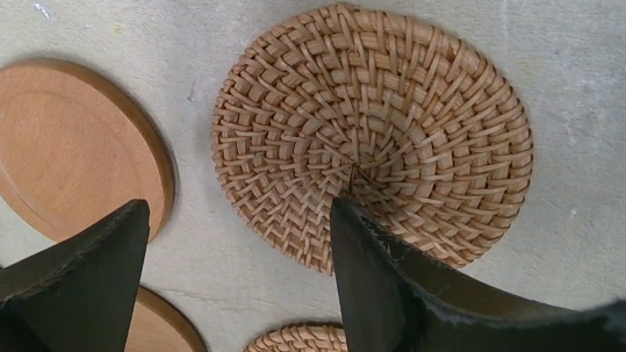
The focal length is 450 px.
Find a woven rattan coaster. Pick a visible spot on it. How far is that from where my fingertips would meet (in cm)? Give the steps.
Where the fingertips would meet: at (238, 209), depth ≈ 14.8 cm
Woven rattan coaster: at (369, 105), depth ≈ 13.1 cm
Ahead = object depth − fingertip depth = 13.1 − 14.8 = -1.7 cm
Right of the fingertips ≈ 3.9 cm
Down from the fingertips ≈ -3.3 cm
Distance = √(ahead² + right² + down²) = √((-1.7)² + 3.9² + (-3.3)²) = 5.4 cm
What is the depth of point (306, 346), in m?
0.19
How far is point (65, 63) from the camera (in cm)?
16.1
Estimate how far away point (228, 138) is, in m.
0.15
